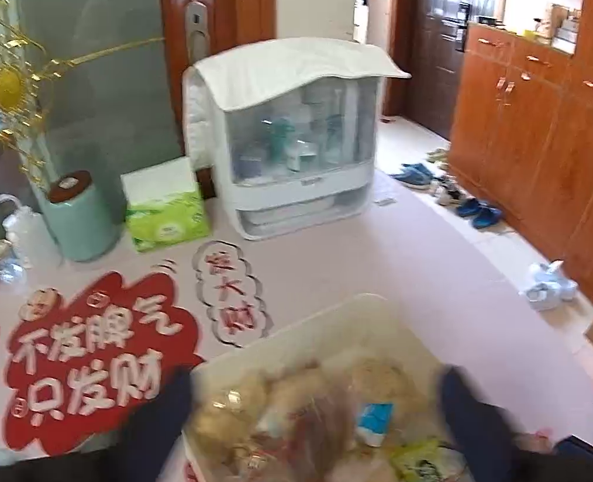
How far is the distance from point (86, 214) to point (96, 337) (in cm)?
20.9

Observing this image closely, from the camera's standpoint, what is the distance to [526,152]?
5.148 ft

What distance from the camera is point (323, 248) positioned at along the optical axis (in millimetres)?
572

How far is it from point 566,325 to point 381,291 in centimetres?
138.7

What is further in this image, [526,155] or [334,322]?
[526,155]

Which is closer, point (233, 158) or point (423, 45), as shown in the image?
point (233, 158)

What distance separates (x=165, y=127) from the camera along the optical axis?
61.7 cm

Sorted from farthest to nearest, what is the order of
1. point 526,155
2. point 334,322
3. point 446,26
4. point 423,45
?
point 423,45 → point 446,26 → point 526,155 → point 334,322

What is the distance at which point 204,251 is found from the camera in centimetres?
57.4

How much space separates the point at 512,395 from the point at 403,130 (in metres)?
2.812

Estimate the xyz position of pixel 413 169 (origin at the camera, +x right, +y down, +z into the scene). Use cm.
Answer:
(73.5, -46.6, 217.9)

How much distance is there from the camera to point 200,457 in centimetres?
26.0

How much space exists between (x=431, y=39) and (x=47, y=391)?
10.486 feet

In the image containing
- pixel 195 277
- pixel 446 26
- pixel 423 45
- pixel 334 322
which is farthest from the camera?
pixel 423 45

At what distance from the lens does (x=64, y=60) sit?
458 mm

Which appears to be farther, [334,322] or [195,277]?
[195,277]

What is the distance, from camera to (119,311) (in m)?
0.475

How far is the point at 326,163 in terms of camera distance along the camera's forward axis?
54.1 cm

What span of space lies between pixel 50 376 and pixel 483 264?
26.87 inches

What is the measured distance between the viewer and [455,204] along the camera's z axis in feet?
6.440

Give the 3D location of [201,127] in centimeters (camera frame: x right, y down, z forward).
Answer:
(-15.6, -18.8, 55.9)

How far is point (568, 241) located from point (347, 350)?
1.652m

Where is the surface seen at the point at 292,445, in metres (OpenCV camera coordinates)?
(-0.005, 0.181, 0.284)
